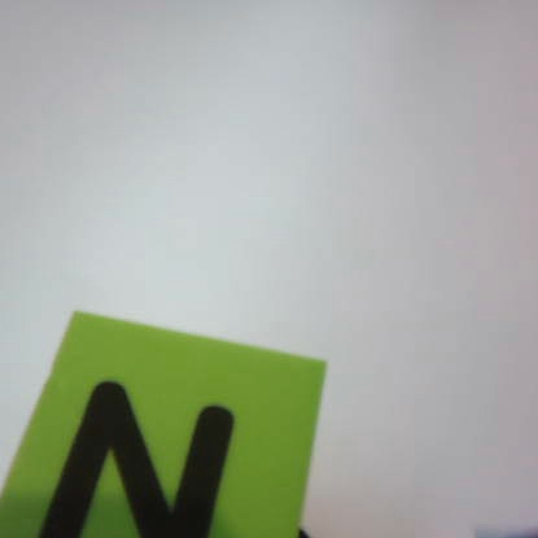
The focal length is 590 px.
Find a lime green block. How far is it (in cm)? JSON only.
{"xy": [160, 467], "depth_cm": 9.2}
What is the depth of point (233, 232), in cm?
20.8
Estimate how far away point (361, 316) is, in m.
0.193
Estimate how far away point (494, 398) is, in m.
0.180
